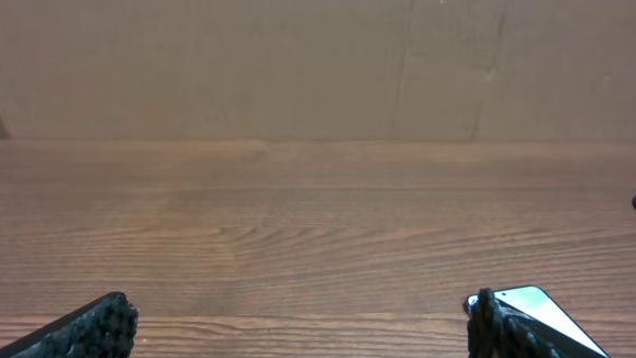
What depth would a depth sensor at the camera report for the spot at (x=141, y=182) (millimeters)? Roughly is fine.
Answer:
489 millimeters
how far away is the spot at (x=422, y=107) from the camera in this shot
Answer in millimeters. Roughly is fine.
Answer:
614 millimeters
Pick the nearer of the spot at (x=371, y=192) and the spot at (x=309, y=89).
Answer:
the spot at (x=371, y=192)
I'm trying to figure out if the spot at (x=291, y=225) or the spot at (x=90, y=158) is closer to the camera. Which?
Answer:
the spot at (x=291, y=225)
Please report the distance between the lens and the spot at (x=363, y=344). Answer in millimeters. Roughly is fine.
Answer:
280 millimeters
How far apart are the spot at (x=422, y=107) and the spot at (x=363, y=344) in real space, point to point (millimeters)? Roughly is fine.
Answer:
442 millimeters
